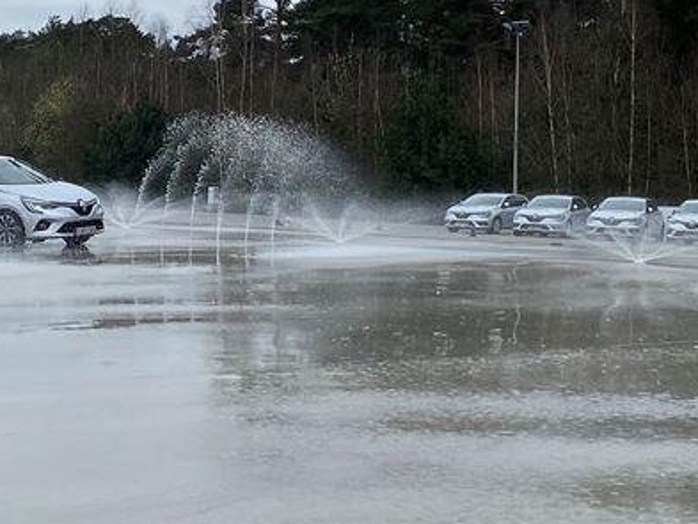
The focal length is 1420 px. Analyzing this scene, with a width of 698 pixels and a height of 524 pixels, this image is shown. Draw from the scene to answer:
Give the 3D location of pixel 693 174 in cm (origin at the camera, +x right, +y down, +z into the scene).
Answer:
(1461, -375, 6186)

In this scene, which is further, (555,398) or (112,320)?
(112,320)

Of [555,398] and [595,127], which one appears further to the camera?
[595,127]

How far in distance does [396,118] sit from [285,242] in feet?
76.3

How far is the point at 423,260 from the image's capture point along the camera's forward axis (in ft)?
97.4

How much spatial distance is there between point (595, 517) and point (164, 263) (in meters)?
19.3

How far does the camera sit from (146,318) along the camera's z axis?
16722mm

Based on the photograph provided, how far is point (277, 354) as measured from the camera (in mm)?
13921

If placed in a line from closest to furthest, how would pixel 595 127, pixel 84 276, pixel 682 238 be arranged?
pixel 84 276 → pixel 682 238 → pixel 595 127

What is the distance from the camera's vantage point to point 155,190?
6370cm

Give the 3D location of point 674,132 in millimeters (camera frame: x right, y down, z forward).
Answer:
(13940, -5621, 62377)

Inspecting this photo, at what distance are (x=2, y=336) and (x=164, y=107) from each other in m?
56.2

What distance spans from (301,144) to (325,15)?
13.6 meters

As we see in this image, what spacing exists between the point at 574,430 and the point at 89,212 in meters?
19.1

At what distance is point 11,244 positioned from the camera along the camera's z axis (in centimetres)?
2709

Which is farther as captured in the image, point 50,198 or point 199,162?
point 199,162

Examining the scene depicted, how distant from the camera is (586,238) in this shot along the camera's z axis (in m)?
42.5

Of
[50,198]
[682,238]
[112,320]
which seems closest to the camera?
[112,320]

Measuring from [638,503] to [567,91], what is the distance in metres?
56.9

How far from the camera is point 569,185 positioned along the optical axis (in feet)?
200

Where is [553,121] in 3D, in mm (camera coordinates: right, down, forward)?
(8923, -6176, 63011)

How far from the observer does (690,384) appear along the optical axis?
41.5 feet

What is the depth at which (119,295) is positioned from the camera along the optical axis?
63.9ft
